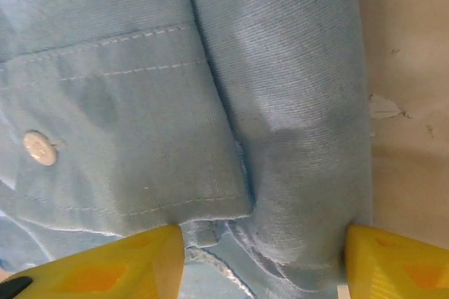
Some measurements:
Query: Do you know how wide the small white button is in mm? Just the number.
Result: 11
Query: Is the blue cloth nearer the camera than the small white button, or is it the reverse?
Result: blue cloth
